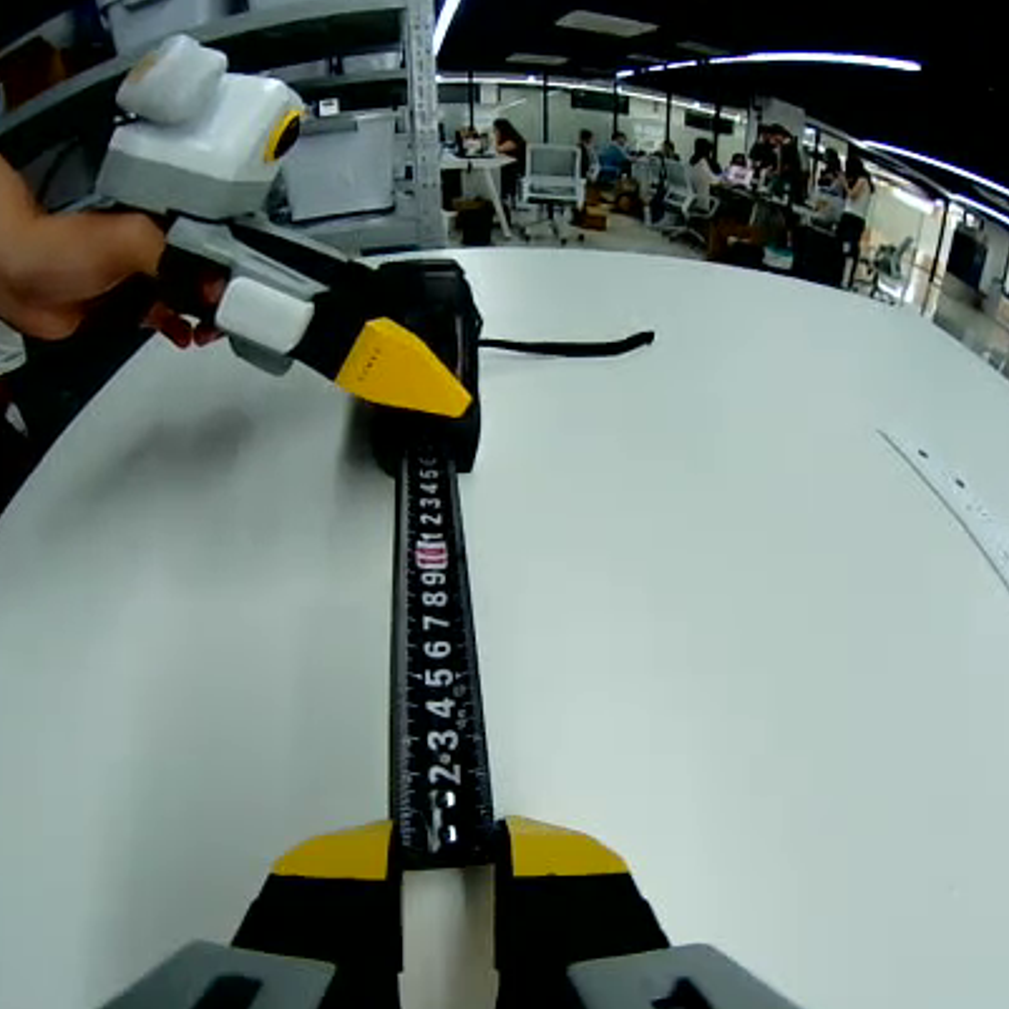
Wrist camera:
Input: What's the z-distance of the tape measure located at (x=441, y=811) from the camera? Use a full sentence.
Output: Measured from the camera, the tape measure located at (x=441, y=811) is 11.3cm away.
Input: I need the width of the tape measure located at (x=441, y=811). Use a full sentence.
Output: To fit around the tape measure located at (x=441, y=811), the fingers should spread 2.3cm.
